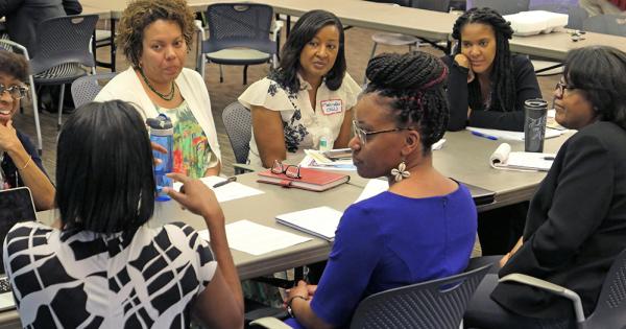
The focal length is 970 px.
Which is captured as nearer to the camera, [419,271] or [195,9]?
[419,271]

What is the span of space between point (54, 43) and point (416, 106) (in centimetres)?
417

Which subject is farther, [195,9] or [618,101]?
[195,9]

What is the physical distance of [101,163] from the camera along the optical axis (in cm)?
189

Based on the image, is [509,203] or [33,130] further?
[33,130]

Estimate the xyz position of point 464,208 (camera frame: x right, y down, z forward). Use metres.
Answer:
(0.39, 0.11, 2.52)

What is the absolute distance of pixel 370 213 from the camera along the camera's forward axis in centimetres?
233

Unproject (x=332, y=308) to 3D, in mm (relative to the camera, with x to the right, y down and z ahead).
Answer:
(49, 363, 2449)

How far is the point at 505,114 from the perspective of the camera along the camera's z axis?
439 cm

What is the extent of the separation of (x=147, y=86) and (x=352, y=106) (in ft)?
3.29

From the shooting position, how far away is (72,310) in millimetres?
1928

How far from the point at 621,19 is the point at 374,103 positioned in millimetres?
5138

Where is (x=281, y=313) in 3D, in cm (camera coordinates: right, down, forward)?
(-9, 43, 280)

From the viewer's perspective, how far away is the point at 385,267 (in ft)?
7.79

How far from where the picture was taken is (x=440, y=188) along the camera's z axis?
8.16 feet

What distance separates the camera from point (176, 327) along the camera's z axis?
80.6 inches

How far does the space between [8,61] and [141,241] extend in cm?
145

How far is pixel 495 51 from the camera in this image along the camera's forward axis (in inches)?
175

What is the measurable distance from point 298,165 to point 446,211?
1.35 metres

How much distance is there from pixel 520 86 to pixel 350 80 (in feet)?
2.66

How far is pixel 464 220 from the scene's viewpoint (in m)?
2.51

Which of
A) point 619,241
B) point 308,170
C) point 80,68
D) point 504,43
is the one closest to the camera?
point 619,241

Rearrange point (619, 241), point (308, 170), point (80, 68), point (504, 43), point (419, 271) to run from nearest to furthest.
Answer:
point (419, 271) → point (619, 241) → point (308, 170) → point (504, 43) → point (80, 68)
